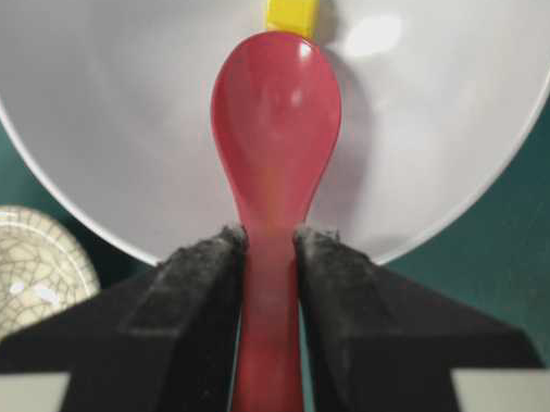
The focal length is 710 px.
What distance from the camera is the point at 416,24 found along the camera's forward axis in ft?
0.69

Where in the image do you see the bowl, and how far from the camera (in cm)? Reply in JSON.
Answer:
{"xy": [77, 104], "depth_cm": 20.2}

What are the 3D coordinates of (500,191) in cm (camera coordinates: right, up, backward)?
(7.6, 0.5, -23.9)

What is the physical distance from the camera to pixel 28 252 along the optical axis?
25.3cm

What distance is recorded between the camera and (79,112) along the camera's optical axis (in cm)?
20.2

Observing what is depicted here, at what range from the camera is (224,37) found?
22.6 cm

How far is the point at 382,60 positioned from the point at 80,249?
0.12 metres

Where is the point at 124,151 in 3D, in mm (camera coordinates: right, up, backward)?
(-44, 16, -208)

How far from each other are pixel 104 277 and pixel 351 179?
107 mm

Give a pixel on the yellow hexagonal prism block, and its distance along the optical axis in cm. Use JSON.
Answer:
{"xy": [292, 12], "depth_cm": 20.9}

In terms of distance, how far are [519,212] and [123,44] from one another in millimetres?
141

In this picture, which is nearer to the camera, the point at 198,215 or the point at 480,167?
the point at 480,167

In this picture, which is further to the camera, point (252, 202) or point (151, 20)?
point (151, 20)

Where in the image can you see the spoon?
[276, 127]

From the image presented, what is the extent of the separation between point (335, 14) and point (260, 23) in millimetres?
24

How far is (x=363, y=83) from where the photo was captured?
22.1cm

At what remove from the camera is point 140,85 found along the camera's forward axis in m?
0.22

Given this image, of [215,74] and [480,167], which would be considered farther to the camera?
[215,74]

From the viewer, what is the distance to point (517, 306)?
24.6 cm

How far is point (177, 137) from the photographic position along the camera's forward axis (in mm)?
219
